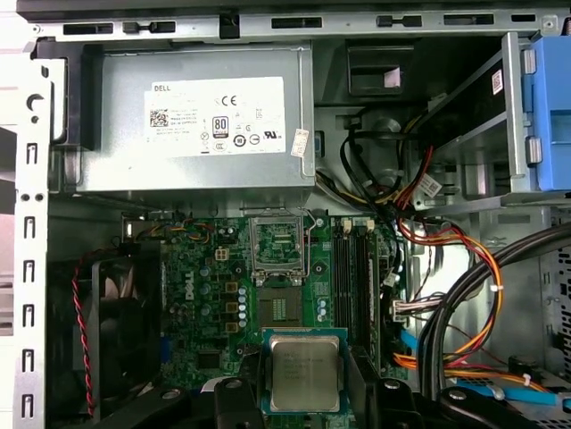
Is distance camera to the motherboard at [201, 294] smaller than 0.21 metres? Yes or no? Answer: no
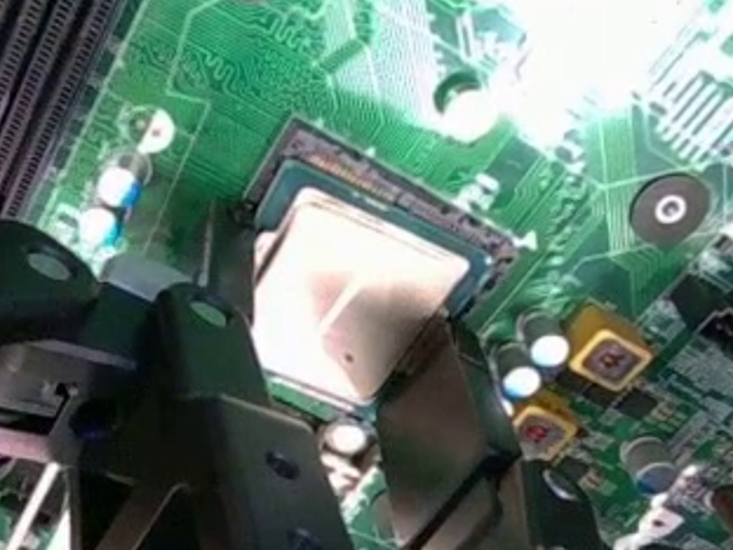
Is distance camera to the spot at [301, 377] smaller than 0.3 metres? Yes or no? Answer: yes
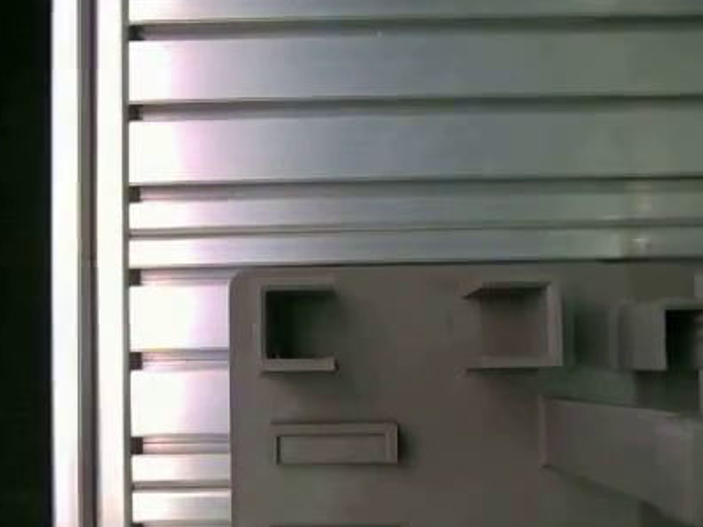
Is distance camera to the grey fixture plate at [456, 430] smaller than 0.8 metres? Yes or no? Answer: yes
